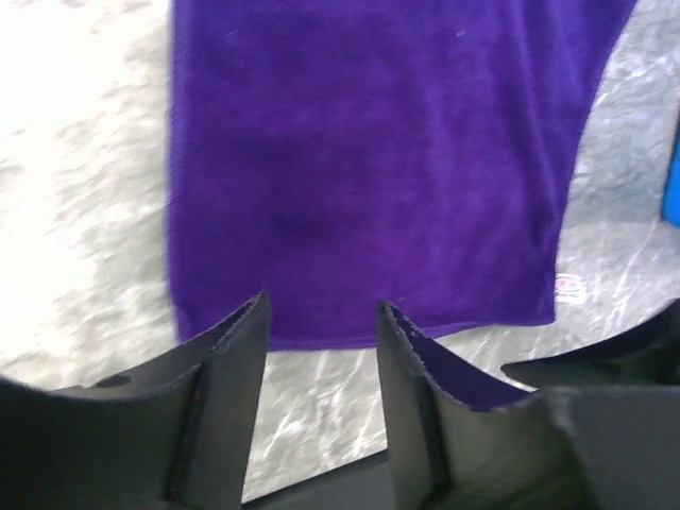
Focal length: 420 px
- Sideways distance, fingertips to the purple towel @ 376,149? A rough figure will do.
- right by 3 cm
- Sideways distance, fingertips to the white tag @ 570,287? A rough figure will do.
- right by 21 cm
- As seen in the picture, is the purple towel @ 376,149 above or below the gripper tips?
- above
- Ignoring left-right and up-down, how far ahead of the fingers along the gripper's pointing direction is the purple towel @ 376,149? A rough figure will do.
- 12 cm
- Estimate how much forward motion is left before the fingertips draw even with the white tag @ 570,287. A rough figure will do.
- 14 cm
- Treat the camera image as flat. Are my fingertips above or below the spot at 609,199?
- below
